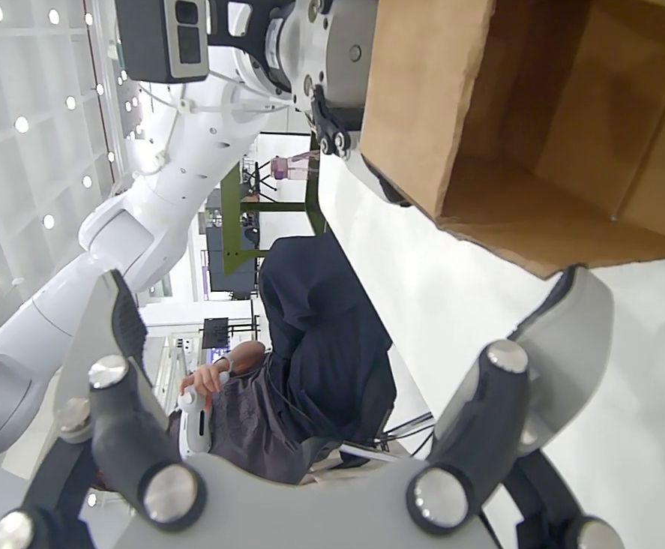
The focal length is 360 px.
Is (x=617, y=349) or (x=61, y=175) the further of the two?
(x=61, y=175)

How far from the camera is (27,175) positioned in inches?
182.48

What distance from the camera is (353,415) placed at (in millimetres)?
838

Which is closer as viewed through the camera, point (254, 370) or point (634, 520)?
point (634, 520)

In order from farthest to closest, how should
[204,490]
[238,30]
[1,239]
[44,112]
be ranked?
[44,112] > [1,239] > [238,30] > [204,490]

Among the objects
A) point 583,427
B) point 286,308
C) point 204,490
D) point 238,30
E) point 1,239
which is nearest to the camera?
point 204,490

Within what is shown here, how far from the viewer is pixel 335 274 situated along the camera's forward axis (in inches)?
27.60

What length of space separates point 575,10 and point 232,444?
1.040 m

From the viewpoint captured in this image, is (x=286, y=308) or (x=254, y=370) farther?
(x=254, y=370)

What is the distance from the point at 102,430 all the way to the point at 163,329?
6688 millimetres

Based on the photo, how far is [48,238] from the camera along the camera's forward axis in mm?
5161

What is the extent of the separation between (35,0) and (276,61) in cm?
707.0

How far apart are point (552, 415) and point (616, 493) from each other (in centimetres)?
11.9

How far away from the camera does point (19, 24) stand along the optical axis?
4.222m

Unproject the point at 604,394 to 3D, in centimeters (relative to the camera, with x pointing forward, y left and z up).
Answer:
(14.7, -11.2, -5.0)

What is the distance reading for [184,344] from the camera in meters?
6.156

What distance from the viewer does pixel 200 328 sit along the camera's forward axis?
6047 mm

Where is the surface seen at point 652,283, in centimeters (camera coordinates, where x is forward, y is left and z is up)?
(12.4, -11.4, -0.4)

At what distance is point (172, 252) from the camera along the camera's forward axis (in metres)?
0.447

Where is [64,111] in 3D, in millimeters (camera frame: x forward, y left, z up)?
(5277, 4349, 2620)

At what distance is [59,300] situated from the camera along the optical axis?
44.1 centimetres

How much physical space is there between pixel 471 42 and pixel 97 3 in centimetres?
813.5

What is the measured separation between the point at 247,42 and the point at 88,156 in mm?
7398
